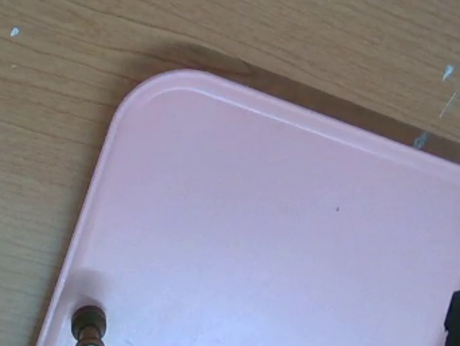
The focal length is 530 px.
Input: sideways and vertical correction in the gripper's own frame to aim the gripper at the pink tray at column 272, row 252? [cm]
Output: 3.5 to the right / 9.4 down
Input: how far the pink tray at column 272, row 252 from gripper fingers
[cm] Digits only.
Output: 17.6
